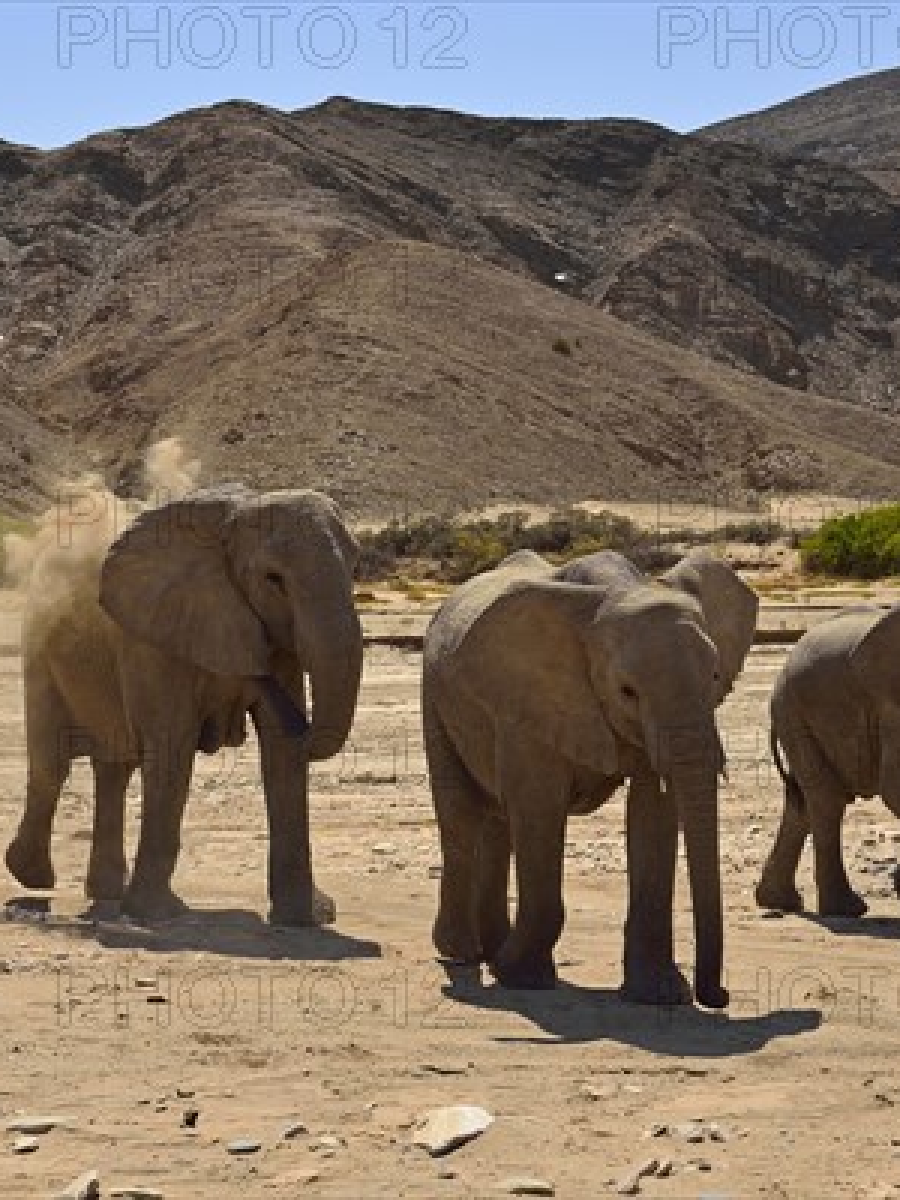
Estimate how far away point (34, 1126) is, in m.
9.719
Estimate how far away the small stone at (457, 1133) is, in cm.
953.1
